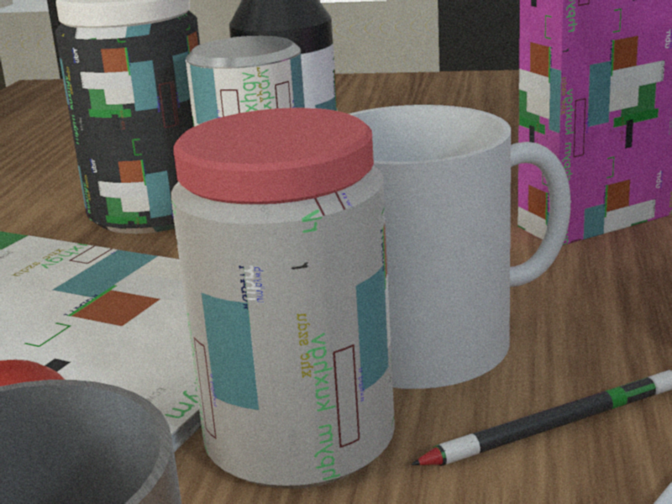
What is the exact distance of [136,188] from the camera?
64.4 centimetres

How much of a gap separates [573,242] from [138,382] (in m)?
0.277

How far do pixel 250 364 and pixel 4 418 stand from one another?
0.101 metres

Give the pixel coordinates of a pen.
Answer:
(546, 420)

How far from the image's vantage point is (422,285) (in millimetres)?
445

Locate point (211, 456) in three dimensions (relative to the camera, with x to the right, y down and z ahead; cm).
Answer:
(-5.0, 8.3, 41.4)

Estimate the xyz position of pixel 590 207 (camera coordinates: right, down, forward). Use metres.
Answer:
(0.149, -0.026, 0.603)

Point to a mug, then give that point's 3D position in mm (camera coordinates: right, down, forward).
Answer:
(454, 237), at (51, -6, 439)

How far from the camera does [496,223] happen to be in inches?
17.78

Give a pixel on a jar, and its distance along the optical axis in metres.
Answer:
(127, 104), 0.623 metres

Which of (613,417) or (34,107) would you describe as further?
(34,107)

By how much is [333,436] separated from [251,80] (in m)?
0.244

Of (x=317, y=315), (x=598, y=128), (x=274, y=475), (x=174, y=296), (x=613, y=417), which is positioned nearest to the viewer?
(x=317, y=315)

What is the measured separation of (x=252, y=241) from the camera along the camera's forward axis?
1.165 feet

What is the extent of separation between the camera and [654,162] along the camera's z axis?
614 mm

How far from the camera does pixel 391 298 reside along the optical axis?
17.72 inches

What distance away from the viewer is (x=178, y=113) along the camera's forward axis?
638 mm

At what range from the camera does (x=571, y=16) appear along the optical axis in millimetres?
551

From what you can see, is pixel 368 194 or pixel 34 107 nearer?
pixel 368 194

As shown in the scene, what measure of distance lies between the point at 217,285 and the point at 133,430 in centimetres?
8.7
